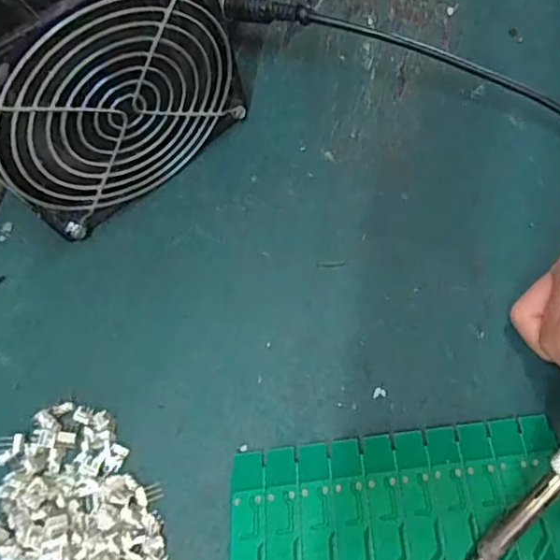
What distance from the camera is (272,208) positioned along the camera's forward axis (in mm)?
308

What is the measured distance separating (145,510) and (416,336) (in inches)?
5.45

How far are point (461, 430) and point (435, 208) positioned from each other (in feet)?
0.371

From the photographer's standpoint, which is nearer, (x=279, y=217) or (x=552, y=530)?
(x=552, y=530)

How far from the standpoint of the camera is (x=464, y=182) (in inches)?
11.87

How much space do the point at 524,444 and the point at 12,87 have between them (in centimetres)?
24.9

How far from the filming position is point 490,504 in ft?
0.774

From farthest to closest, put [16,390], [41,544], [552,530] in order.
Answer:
[16,390]
[41,544]
[552,530]

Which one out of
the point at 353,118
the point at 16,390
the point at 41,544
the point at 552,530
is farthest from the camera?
the point at 353,118

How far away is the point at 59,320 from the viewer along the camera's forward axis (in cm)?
30.1

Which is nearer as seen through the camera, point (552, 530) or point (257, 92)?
point (552, 530)

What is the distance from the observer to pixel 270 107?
0.329 metres

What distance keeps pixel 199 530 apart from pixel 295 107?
0.713ft

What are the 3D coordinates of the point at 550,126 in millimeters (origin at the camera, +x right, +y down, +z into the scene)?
(152, -86, 302)

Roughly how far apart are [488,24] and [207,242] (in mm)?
219

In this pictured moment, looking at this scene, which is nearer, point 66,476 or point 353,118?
point 66,476

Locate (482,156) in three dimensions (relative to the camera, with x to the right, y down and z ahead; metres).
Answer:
(0.113, -0.068, 0.303)

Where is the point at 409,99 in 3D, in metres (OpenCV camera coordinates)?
(0.076, -0.105, 0.321)

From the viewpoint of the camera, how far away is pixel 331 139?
1.039 feet

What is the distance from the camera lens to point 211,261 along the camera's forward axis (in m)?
0.300

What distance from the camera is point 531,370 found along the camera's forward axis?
0.261m

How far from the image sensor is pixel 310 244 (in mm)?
298

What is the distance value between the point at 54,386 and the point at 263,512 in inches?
4.45
